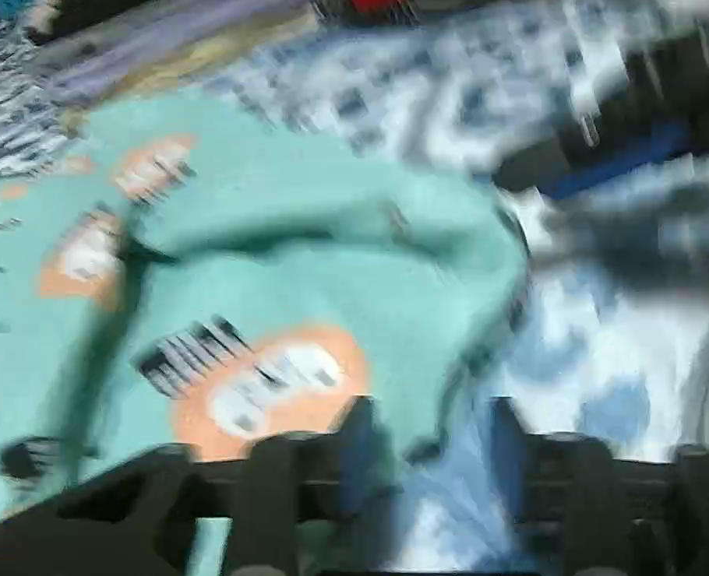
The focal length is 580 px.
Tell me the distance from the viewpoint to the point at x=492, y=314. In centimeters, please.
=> The camera is 17.6cm from the point at x=492, y=314.
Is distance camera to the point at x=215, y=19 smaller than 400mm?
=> No
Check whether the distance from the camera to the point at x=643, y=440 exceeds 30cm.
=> No
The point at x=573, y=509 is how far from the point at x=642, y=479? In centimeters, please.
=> Straight line: 1.8cm.
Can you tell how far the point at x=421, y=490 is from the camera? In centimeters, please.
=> Its depth is about 14.5cm.
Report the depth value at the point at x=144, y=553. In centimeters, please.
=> 6.4cm.
